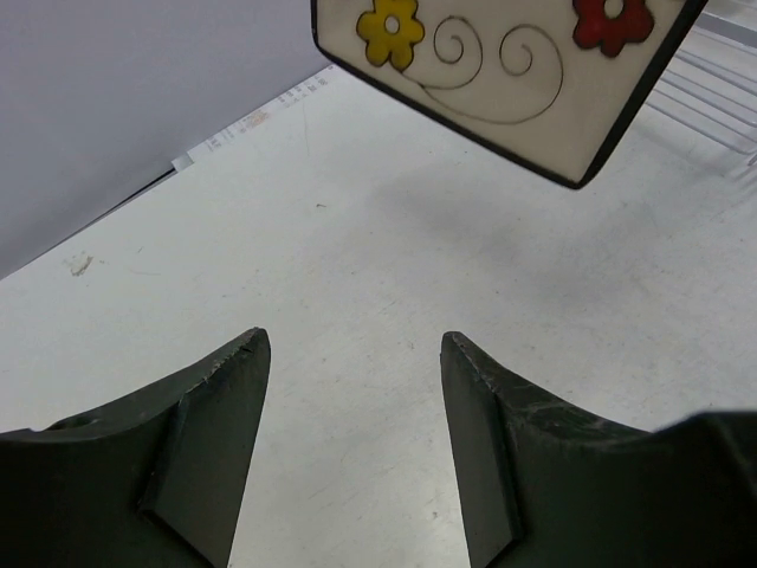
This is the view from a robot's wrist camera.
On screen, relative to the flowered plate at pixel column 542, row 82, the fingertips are lower.
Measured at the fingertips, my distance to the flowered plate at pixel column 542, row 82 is 6.8 inches.
